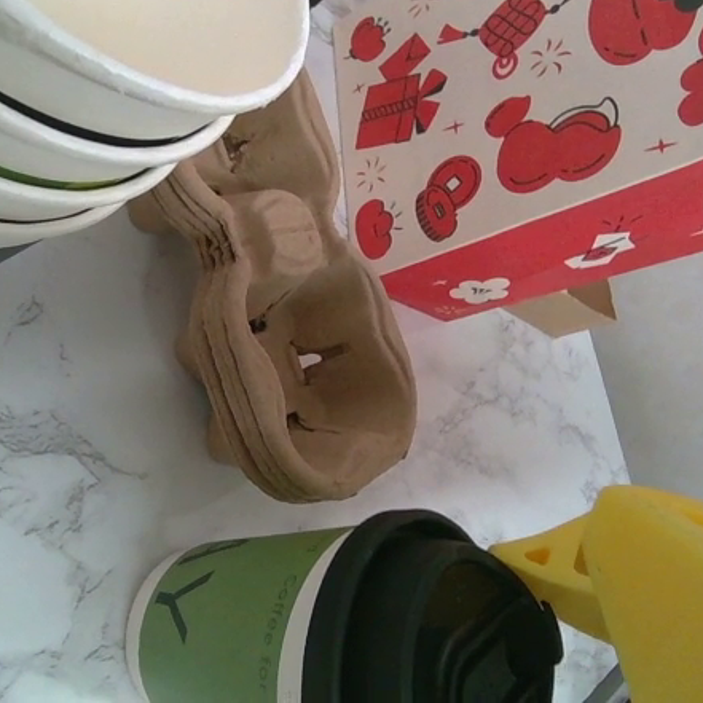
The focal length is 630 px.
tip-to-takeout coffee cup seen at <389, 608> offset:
27 millimetres to the right, then 61 millimetres down, then 27 millimetres forward
